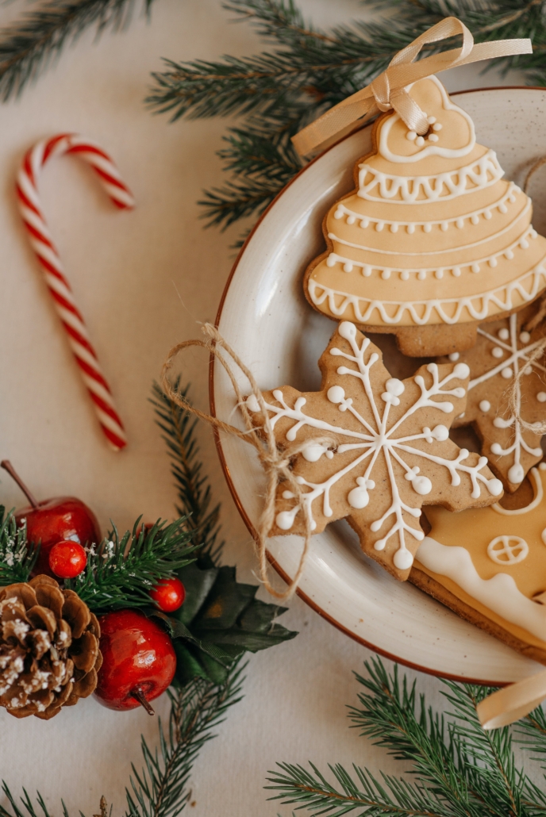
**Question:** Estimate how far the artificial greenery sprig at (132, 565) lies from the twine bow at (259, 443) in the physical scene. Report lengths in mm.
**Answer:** roughly 71 millimeters

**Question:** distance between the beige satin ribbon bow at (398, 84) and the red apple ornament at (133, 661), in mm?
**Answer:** roughly 244 millimeters

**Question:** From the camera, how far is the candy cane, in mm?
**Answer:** roughly 360 millimeters

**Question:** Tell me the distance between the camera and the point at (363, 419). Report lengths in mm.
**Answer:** roughly 291 millimeters

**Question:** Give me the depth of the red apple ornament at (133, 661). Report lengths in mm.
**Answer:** roughly 288 millimeters

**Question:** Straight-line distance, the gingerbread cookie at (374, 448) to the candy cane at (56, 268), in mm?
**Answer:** roughly 180 millimeters

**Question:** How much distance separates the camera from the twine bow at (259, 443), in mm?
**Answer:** roughly 277 millimeters

